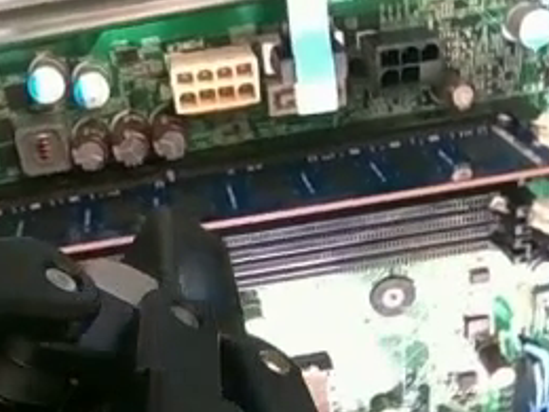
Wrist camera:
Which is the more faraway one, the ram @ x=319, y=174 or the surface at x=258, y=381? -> ram @ x=319, y=174
